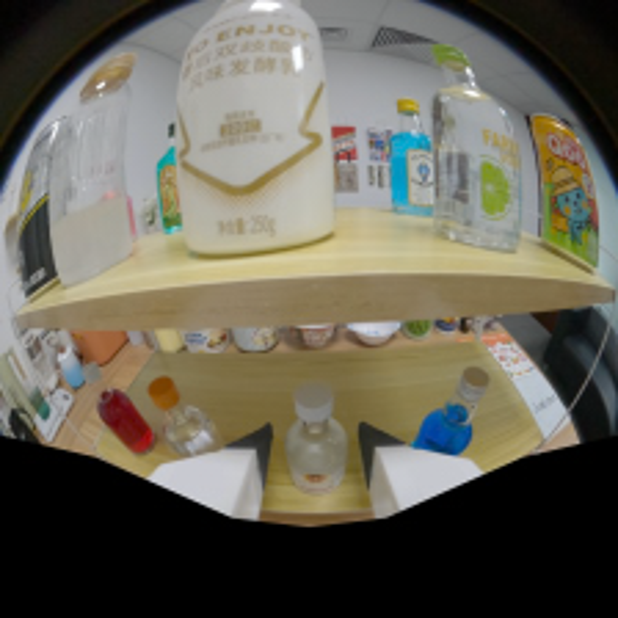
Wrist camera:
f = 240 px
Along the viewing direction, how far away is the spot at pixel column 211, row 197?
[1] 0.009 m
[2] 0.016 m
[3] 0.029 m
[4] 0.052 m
[4] 0.052 m

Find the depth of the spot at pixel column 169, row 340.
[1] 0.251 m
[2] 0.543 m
[2] 0.543 m

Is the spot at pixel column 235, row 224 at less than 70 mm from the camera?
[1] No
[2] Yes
[2] Yes

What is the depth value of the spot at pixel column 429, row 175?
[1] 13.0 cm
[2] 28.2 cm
[1] 13.0 cm

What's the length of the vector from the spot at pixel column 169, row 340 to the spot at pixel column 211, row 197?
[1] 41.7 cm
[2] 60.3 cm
[2] 60.3 cm

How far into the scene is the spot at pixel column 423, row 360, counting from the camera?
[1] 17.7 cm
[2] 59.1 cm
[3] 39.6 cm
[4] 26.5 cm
[4] 26.5 cm

